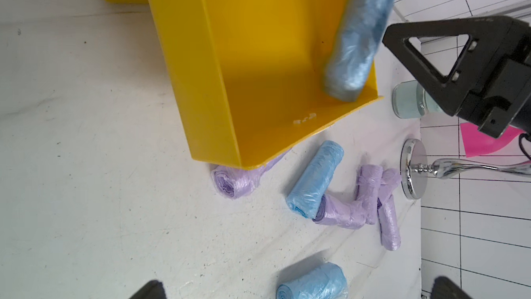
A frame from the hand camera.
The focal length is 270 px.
Q: Figure out the distance from the fingertips to the light blue crinkly plastic roll. Give it in millimetres.
A: 207mm
